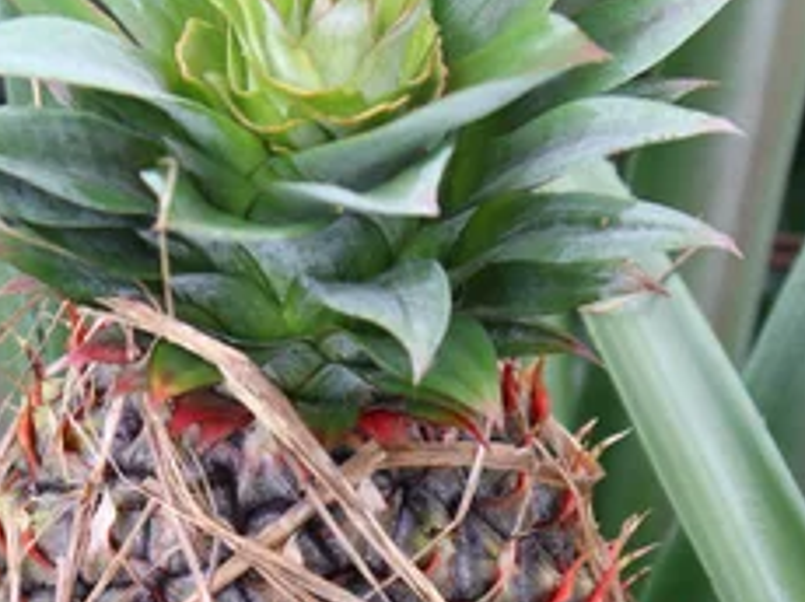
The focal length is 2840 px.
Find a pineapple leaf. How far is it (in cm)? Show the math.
Location: (449, 110)
Edges: (302, 176), (582, 36)
Size in the image = sqrt((582 - 302)^2 + (176 - 36)^2) = 313 px
Actual size: about 5.4 cm
Depth = focal length * actual size / size in the image = 2840 * 5.4 / 313 = 49.0 cm
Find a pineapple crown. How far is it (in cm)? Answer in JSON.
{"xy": [316, 89], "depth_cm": 49.7}
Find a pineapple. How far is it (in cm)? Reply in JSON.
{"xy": [295, 397], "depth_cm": 53.3}
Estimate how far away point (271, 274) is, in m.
0.526
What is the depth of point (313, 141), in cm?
51.4
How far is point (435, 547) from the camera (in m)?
0.523
